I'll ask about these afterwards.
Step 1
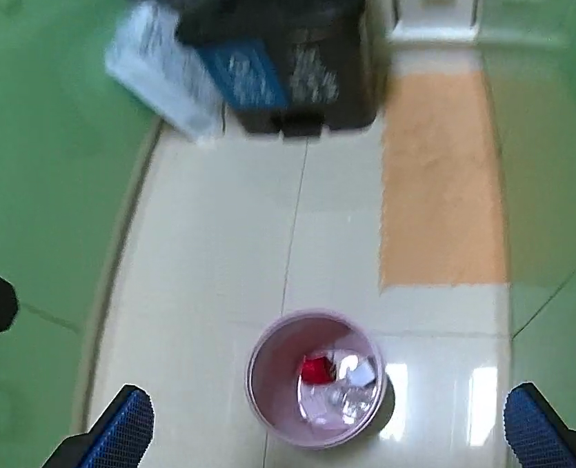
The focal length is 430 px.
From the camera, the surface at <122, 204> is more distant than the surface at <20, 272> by 13 in.
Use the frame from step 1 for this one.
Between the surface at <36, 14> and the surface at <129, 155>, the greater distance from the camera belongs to the surface at <129, 155>.
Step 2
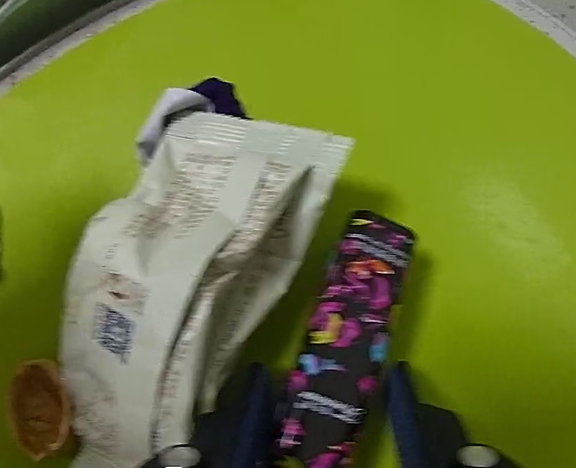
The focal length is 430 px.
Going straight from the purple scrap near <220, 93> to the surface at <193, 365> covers 4 in.
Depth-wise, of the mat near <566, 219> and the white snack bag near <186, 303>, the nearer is the white snack bag.
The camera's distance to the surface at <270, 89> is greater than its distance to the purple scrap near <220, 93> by 2 in.
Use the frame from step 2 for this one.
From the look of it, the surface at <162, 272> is 4 in from the camera.
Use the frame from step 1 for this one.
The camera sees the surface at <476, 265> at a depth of 32 in.
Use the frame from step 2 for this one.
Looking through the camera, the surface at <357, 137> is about 7 in away.
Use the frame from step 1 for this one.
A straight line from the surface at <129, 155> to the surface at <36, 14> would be 19 in long.
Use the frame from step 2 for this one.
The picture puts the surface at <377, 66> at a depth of 8 in.
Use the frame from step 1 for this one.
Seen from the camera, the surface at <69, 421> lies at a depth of 33 in.
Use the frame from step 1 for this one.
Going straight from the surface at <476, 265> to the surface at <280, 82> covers 23 in.
